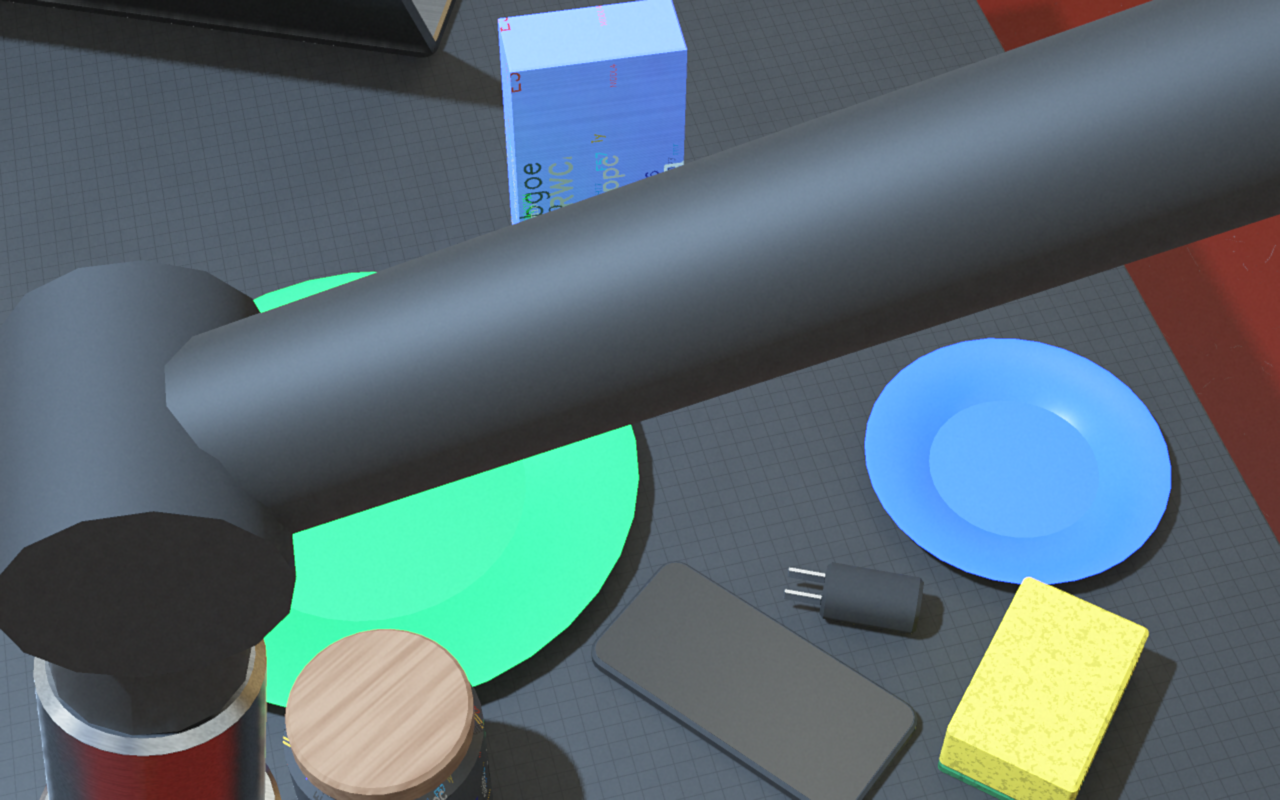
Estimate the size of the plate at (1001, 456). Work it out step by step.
True size ~ 15.3 cm
Opposite edges: (870, 417), (1165, 505)
Size in the image = sqrt((1165 - 870)**2 + (505 - 417)**2) = 308 px
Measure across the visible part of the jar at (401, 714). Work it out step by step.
True size ~ 8.0 cm
Opposite edges: (286, 714), (482, 714)
Size in the image = 482 - 286 = 196 px
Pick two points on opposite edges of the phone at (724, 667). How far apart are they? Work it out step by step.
True size ~ 14.6 cm
Opposite edges: (628, 603), (883, 773)
Size in the image = sqrt((883 - 628)**2 + (773 - 603)**2) = 306 px
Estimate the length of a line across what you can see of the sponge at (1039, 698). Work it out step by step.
True size ~ 6.2 cm
Opposite edges: (977, 670), (1106, 729)
Size in the image = sqrt((1106 - 977)**2 + (729 - 670)**2) = 142 px
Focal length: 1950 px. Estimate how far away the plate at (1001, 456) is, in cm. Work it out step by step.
Distance from the camera = focal length * true size / size in the image = 1950 * 15.3 / 308 = 96.9 cm
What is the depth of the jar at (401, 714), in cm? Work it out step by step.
Distance from the camera = focal length * true size / size in the image = 1950 * 8.0 / 196 = 79.6 cm
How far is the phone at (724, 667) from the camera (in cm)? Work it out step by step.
Distance from the camera = focal length * true size / size in the image = 1950 * 14.6 / 306 = 93.0 cm
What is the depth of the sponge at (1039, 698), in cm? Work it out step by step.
Distance from the camera = focal length * true size / size in the image = 1950 * 6.2 / 142 = 85.1 cm
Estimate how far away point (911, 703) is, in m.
0.915
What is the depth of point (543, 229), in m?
0.421
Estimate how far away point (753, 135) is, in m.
1.145
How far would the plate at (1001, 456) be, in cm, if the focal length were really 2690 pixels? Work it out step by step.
Distance from the camera = focal length * true size / size in the image = 2690 * 15.3 / 308 = 133.6 cm
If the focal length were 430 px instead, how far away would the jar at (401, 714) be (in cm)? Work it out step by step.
Distance from the camera = focal length * true size / size in the image = 430 * 8.0 / 196 = 17.6 cm
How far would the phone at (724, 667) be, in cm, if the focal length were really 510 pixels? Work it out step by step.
Distance from the camera = focal length * true size / size in the image = 510 * 14.6 / 306 = 24.3 cm
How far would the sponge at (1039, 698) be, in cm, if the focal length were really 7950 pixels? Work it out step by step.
Distance from the camera = focal length * true size / size in the image = 7950 * 6.2 / 142 = 347.1 cm
